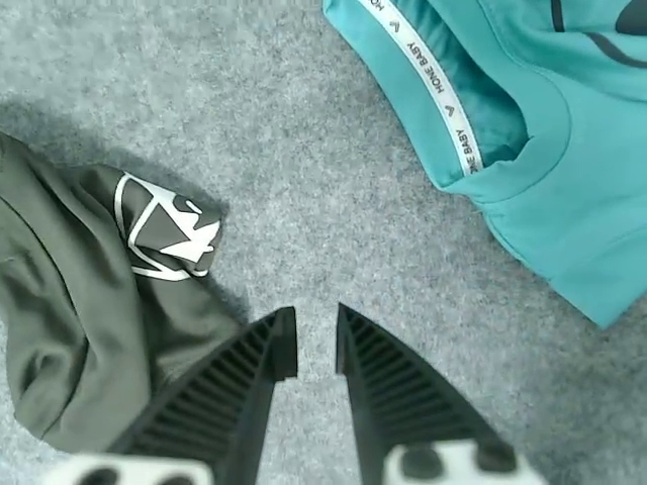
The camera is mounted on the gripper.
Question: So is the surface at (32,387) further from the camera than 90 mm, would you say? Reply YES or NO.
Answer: YES

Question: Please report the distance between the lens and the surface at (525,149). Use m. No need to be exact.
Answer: 0.21 m

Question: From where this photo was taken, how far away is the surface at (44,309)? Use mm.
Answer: 222 mm

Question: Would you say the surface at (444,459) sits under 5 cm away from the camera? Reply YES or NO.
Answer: NO

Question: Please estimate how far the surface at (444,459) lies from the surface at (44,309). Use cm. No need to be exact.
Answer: 21 cm

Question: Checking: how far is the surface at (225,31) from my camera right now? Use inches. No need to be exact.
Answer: 9 in

